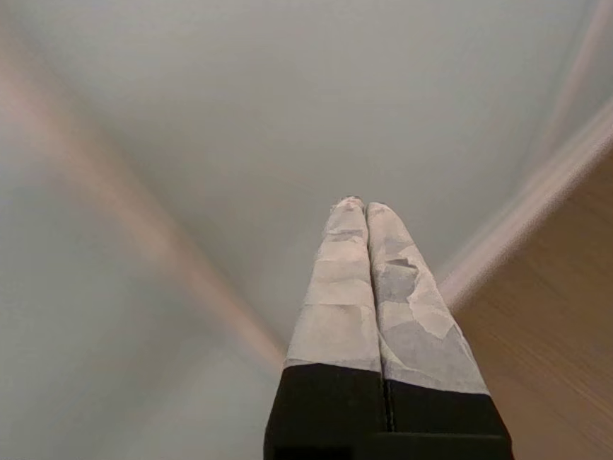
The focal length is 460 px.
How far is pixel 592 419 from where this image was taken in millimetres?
841

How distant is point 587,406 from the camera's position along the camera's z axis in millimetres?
854

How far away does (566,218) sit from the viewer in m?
1.070

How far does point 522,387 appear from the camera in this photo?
892 millimetres

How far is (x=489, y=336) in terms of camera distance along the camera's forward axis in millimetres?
955

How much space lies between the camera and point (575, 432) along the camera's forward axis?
32.85 inches

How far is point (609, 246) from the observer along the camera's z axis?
1.010 meters

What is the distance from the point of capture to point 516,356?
925 millimetres
